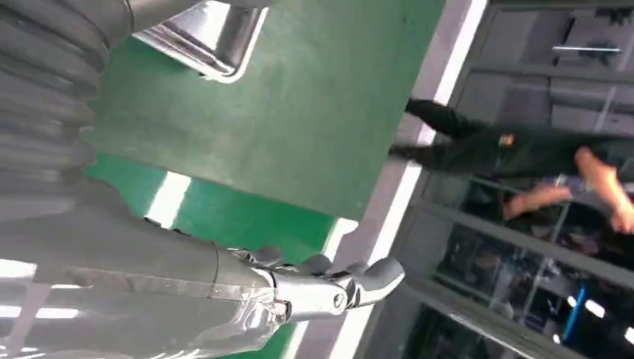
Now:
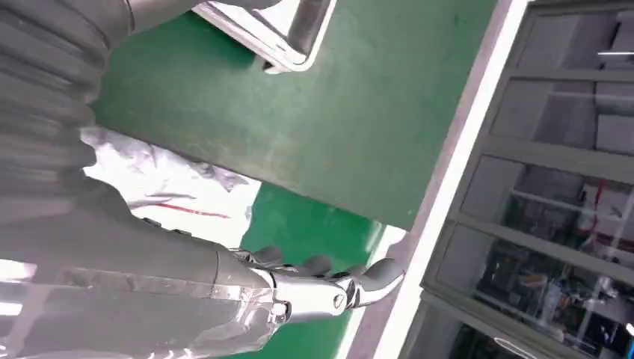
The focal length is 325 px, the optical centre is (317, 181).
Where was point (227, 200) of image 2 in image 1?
[169, 200]
